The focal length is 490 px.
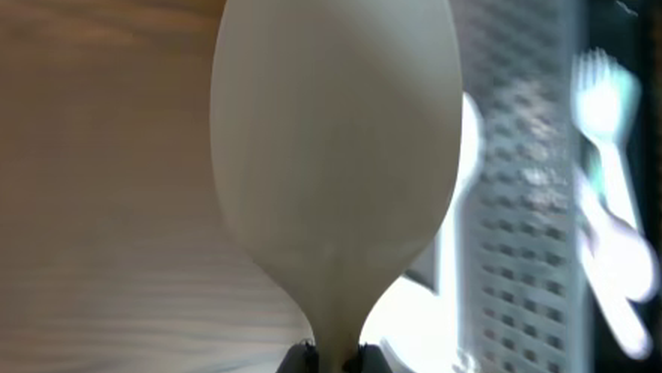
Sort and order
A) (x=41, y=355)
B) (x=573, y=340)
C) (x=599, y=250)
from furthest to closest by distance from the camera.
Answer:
1. (x=599, y=250)
2. (x=41, y=355)
3. (x=573, y=340)

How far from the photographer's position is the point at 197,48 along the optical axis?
283 millimetres

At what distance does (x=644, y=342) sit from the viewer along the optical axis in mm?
319

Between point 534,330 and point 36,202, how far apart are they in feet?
0.904

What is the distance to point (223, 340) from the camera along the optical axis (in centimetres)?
28.4

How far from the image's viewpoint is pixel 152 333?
0.277 metres

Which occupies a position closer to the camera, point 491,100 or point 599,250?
point 491,100

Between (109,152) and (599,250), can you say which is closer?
(109,152)

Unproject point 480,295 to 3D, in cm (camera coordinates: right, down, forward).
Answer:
(9.3, 6.8, 30.1)

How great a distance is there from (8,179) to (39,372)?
0.354 ft

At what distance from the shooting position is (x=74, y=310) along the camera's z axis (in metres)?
0.270

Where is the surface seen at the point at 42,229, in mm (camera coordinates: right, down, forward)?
(-159, 24, 267)

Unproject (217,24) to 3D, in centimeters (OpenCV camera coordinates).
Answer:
(-6.6, -9.4, 28.5)

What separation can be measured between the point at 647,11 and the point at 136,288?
353 millimetres

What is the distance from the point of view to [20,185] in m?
0.265

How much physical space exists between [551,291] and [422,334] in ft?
0.309

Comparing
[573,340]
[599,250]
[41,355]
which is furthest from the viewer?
[599,250]

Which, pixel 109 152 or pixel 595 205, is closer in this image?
pixel 109 152

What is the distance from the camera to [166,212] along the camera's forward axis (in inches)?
10.98

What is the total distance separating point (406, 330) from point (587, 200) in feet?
0.465

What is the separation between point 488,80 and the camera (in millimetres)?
293

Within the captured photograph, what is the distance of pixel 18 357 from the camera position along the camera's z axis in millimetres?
264

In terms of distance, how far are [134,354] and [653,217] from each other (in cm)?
33.2
